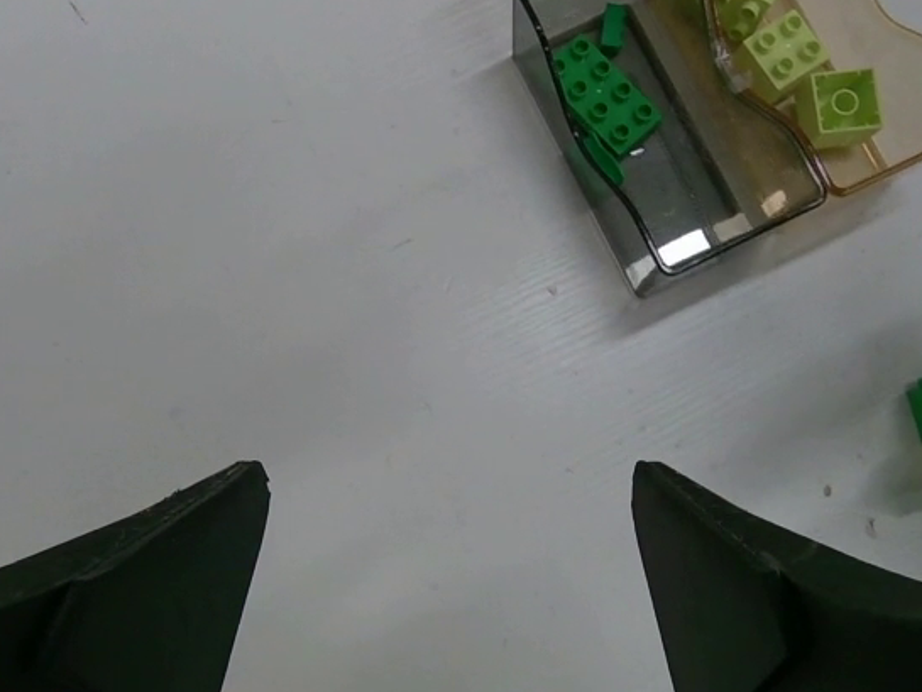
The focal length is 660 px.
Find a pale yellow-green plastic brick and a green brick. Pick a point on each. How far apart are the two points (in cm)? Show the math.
Pale yellow-green plastic brick: at (782, 54), depth ≈ 32.8 cm
Green brick: at (839, 114), depth ≈ 32.4 cm
Gap in the image plane ≈ 4.1 cm
Depth gap = 32.8 - 32.4 = 0.4 cm
Straight-line distance = √(gap in the image plane² + depth gap²) = √(4.1² + 0.4²) = 4.1 cm
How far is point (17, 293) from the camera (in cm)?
35.5
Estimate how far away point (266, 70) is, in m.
0.360
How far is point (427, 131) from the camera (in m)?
0.355
